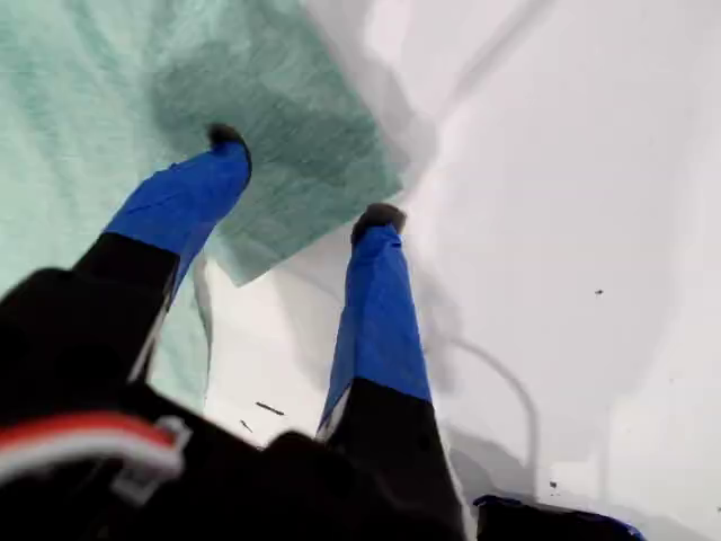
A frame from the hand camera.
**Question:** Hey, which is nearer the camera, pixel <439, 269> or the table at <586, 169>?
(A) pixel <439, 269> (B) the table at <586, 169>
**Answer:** (B)

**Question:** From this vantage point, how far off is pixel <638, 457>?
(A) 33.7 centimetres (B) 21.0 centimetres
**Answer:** (B)

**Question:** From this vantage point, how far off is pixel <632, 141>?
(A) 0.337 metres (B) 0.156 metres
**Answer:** (B)

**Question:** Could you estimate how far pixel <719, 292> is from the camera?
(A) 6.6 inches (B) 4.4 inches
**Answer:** (A)

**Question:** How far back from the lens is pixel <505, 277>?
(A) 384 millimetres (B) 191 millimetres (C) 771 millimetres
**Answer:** (B)

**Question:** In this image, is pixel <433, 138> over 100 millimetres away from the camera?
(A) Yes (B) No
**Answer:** (A)

